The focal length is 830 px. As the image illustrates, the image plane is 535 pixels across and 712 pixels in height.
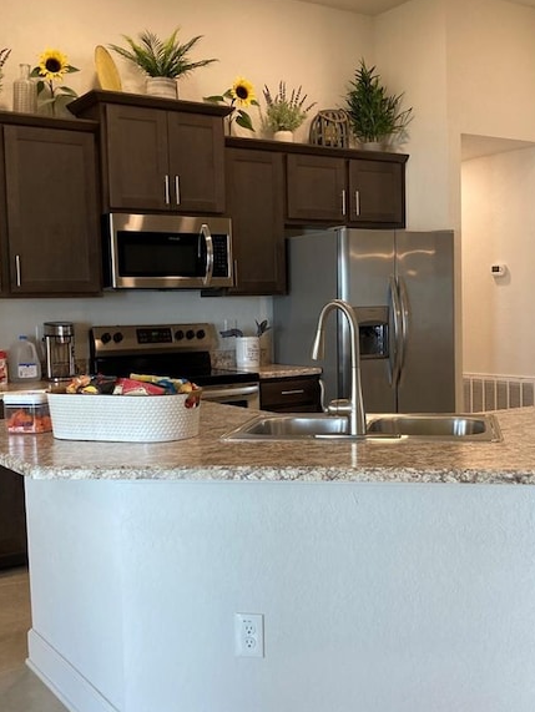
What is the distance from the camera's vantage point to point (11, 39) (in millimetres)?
4371

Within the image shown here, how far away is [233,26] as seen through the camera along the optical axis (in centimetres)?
509

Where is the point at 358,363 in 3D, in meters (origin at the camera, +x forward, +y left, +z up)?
(2.23, -0.25, -0.02)

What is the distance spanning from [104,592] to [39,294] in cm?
223

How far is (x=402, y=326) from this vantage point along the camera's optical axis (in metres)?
4.72

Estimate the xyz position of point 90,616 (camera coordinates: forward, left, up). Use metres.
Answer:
(2.38, 0.51, -0.75)

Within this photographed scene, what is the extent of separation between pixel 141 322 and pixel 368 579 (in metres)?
2.98

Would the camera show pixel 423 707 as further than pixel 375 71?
No

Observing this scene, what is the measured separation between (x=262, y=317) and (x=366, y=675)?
3.33 meters

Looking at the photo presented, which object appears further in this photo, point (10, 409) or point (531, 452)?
point (10, 409)

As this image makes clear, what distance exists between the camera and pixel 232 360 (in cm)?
503

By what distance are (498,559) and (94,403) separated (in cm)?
110

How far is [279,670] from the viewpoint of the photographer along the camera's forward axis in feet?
6.97

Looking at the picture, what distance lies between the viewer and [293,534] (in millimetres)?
2090

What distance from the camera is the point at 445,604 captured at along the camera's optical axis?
203 centimetres

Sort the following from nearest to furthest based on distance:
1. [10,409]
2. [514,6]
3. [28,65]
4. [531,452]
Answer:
[531,452], [10,409], [28,65], [514,6]

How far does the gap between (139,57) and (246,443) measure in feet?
10.1

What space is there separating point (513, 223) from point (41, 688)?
4.42m

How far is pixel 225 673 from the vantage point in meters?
2.15

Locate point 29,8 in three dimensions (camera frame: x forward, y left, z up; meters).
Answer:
(4.42, 1.24, 1.81)

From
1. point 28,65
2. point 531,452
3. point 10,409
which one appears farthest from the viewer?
point 28,65

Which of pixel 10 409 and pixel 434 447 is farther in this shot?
pixel 10 409

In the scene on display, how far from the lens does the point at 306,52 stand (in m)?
5.36
